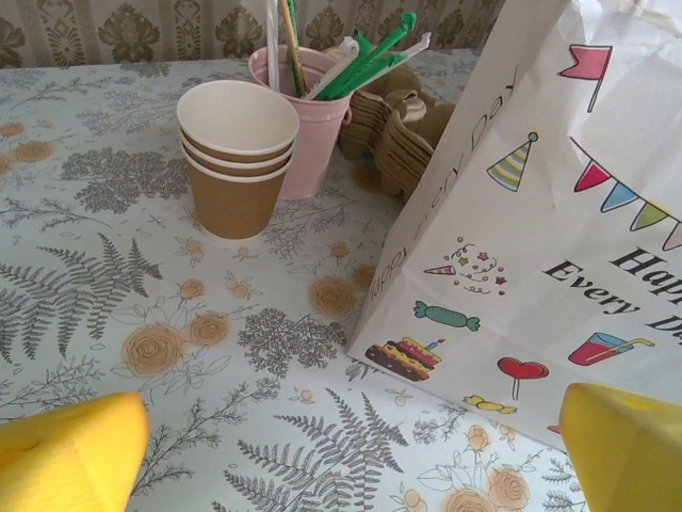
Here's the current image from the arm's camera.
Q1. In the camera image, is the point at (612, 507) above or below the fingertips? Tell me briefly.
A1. In the camera image, the point at (612, 507) is below the fingertips.

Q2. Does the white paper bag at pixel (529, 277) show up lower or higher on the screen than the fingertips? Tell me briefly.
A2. In the picture, the white paper bag at pixel (529, 277) appears higher than the fingertips.

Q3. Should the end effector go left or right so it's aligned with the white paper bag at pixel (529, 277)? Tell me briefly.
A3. right

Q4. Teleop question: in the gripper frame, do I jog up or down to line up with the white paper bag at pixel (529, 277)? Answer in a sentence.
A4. Shift down.

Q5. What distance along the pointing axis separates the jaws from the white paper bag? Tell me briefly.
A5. 11.6 centimeters ahead.

